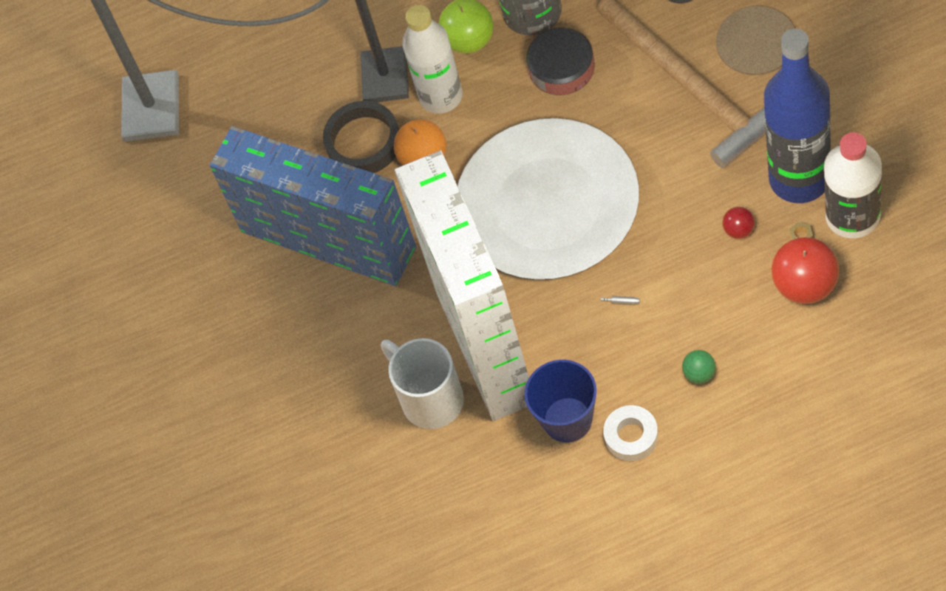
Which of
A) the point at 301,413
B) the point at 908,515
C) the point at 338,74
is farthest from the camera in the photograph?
the point at 338,74

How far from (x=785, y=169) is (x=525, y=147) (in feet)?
1.11

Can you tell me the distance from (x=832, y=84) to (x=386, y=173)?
1.865 ft

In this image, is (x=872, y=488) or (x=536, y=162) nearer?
(x=872, y=488)

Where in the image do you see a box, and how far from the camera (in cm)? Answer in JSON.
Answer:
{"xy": [314, 205], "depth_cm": 273.1}

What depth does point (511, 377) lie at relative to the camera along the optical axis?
2.66 meters

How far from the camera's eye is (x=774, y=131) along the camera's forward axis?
8.823ft

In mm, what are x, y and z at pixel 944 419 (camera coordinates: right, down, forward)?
(541, 142, 2659)

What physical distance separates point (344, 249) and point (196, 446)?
0.973ft

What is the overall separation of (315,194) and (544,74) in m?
0.37

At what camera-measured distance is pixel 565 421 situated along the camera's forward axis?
2.72m

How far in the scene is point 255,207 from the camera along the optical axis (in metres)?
2.82

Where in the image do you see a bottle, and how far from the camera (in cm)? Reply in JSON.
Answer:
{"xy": [797, 124], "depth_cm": 265.4}

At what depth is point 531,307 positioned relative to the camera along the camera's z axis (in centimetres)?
280.2

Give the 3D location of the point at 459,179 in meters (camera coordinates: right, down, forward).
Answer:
(-0.017, -0.146, 2.900)

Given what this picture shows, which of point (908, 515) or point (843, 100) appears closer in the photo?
point (908, 515)

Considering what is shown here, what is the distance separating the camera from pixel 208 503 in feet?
9.00

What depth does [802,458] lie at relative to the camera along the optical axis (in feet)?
8.73

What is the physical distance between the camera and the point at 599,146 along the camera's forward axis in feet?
9.43
